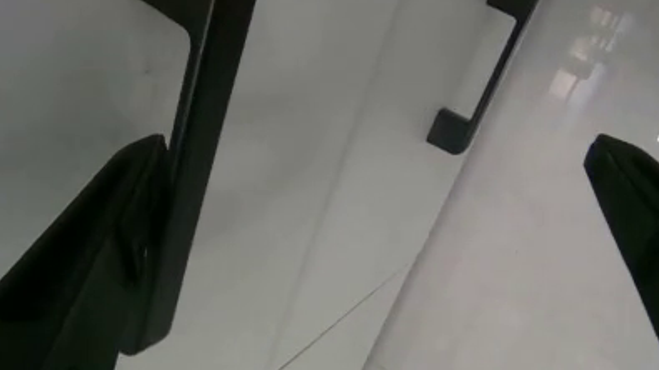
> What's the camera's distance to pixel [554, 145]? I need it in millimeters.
It's roughly 461mm from the lens.
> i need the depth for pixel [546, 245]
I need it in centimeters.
I'd say 49.0cm.
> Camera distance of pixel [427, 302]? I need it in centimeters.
Roughly 58.6cm.
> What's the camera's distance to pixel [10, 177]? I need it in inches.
Roughly 4.2in.
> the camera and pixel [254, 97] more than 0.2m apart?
No.
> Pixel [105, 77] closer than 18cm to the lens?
Yes.
